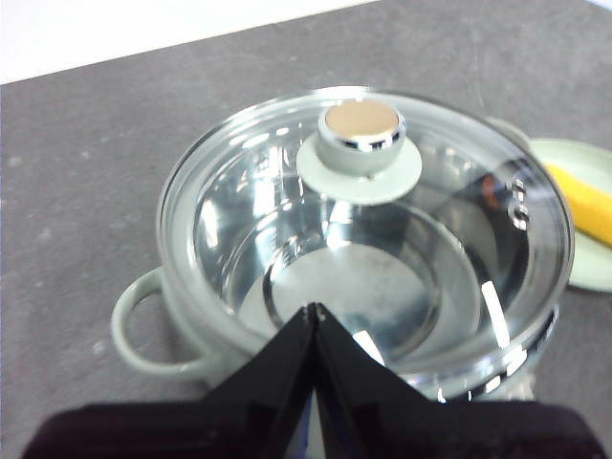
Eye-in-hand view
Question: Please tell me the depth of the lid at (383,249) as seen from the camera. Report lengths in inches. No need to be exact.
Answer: 14

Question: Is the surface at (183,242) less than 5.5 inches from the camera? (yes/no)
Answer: No.

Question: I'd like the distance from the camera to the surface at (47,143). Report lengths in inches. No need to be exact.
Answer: 21

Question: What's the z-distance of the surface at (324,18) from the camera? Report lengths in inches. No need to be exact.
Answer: 30

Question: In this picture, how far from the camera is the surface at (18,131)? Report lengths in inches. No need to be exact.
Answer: 22

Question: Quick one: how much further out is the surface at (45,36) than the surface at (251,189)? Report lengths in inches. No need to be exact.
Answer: 11

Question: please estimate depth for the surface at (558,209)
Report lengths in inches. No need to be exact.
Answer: 10

